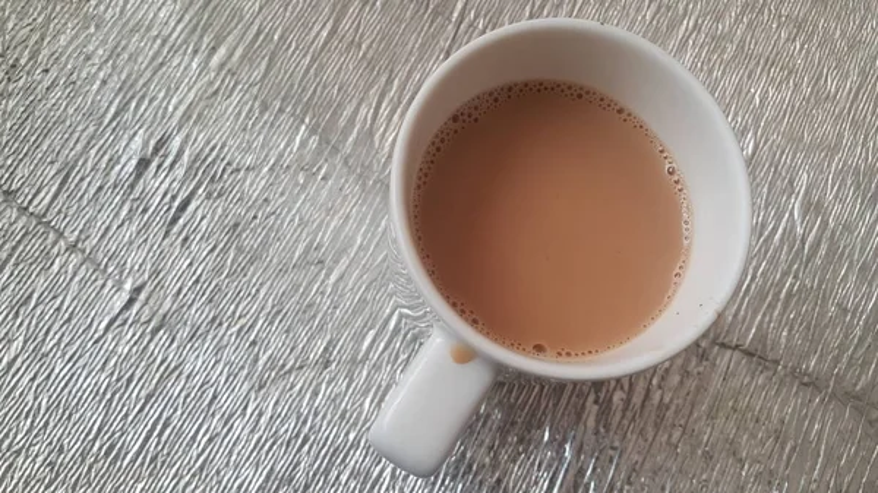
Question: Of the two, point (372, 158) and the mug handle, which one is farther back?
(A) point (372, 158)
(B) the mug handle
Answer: A

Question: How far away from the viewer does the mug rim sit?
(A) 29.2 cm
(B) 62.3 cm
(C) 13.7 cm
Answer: A

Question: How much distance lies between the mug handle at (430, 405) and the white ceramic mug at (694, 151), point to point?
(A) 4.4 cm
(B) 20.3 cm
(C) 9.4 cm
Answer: C

